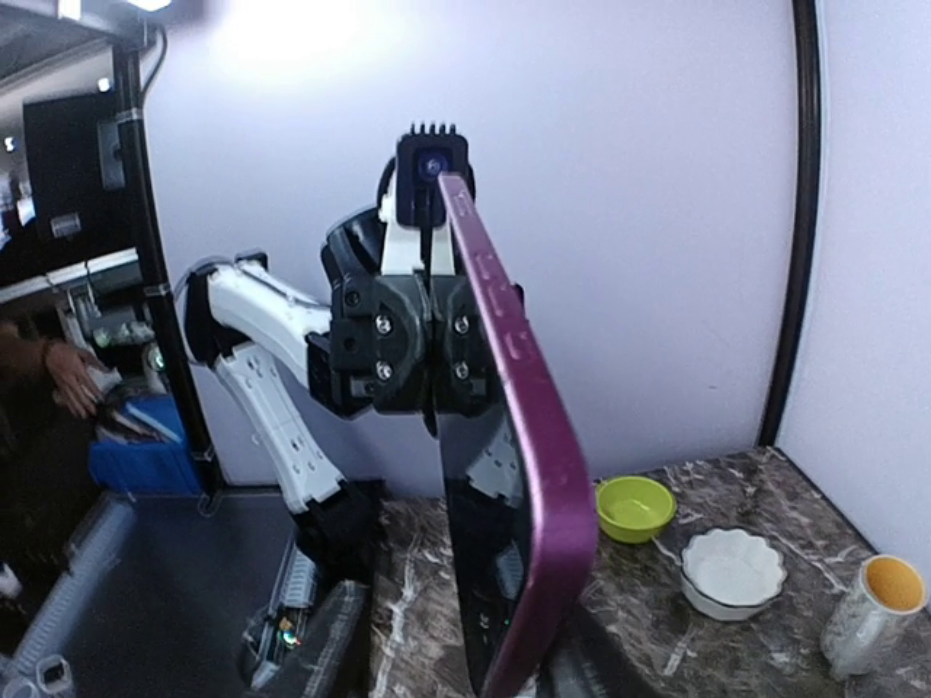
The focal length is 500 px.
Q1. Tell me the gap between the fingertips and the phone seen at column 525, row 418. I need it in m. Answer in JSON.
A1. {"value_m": 0.053}

